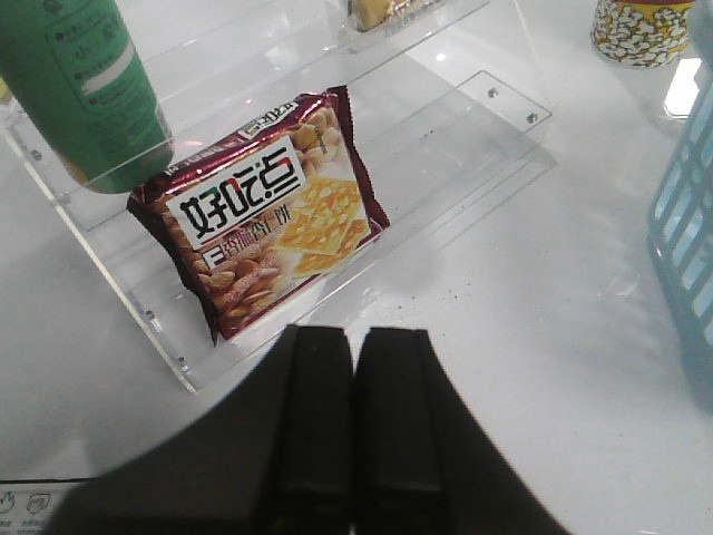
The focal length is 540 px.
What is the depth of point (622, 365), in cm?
35.7
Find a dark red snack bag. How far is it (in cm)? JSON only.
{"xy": [266, 216], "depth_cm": 33.3}
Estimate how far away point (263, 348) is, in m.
0.379
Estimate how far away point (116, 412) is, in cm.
35.8
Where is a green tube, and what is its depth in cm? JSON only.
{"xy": [84, 90], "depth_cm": 27.2}
